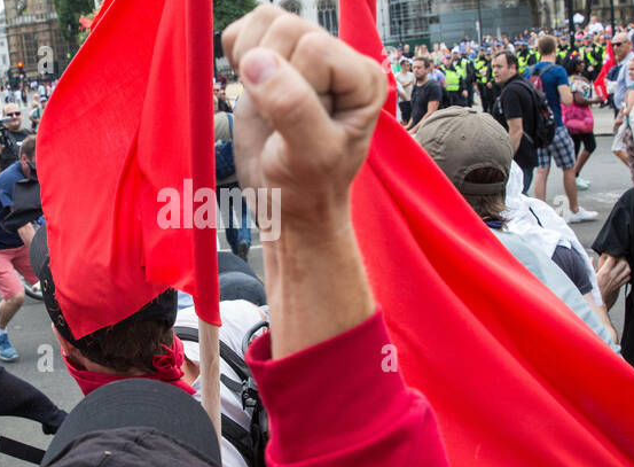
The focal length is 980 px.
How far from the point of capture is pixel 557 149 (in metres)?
11.1

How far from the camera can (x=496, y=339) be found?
6.63ft

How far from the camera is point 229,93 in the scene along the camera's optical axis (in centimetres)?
1013

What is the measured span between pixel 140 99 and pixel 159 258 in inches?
19.5

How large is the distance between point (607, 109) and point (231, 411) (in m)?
28.1

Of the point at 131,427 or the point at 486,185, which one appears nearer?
the point at 131,427

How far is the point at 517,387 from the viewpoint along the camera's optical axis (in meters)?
1.94

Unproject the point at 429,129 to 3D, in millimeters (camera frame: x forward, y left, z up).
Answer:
(3286, -364, 342)

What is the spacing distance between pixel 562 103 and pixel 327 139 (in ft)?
37.3

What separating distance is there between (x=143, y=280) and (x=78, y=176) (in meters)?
0.45

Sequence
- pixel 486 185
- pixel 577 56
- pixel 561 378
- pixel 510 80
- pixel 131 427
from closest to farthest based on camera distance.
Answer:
pixel 131 427, pixel 561 378, pixel 486 185, pixel 510 80, pixel 577 56

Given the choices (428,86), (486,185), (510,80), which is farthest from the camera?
(428,86)

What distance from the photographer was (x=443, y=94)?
13290 mm

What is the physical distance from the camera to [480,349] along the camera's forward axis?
196cm

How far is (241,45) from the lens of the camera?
1012mm

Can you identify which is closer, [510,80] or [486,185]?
[486,185]

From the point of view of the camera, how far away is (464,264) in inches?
79.7

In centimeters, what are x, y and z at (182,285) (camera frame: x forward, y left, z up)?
(237, 33, -13)

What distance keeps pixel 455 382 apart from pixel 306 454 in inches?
36.4

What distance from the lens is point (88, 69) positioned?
2.66 metres

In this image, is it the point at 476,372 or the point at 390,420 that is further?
the point at 476,372

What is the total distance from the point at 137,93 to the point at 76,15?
76914 millimetres

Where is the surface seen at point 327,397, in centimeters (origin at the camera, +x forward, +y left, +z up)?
(109, -1, -18)
